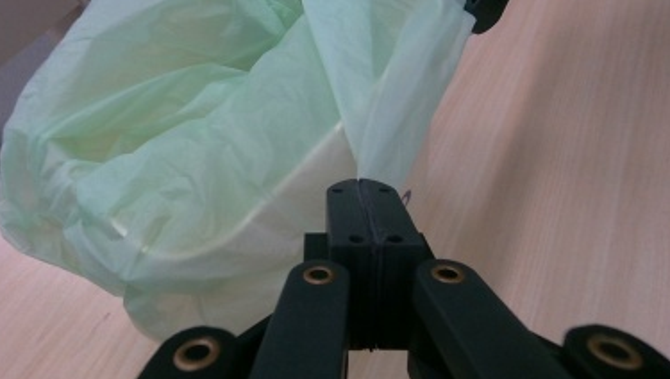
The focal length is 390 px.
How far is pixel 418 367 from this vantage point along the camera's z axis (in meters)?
0.075

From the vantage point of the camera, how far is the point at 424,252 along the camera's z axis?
83 mm

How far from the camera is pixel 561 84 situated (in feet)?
0.990

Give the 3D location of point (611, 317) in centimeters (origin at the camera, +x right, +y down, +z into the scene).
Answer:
(14.8, 6.8, 21.0)

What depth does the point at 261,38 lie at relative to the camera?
21.1cm

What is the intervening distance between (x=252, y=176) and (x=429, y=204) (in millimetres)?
156

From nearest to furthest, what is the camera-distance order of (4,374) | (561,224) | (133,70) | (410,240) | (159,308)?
1. (410,240)
2. (159,308)
3. (133,70)
4. (561,224)
5. (4,374)

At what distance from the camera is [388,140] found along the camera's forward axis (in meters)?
0.139

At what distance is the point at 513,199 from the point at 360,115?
164 mm

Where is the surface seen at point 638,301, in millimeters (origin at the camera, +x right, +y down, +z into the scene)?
(163, 60, 212)

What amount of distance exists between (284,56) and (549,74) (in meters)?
0.239

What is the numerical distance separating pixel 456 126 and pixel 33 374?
0.351 metres

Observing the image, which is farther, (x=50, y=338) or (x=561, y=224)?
(x=50, y=338)

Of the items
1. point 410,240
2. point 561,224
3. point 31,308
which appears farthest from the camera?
point 31,308

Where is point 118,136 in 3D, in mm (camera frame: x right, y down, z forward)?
(-103, -25, 181)

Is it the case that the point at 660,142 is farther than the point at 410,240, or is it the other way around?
the point at 660,142

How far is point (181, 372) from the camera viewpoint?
53mm

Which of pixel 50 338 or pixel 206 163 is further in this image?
pixel 50 338

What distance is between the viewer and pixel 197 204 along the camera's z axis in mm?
142

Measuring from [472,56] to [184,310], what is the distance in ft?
1.007

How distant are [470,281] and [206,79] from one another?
0.172 meters

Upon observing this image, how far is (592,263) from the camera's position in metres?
0.227

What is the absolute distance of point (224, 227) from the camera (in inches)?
5.33
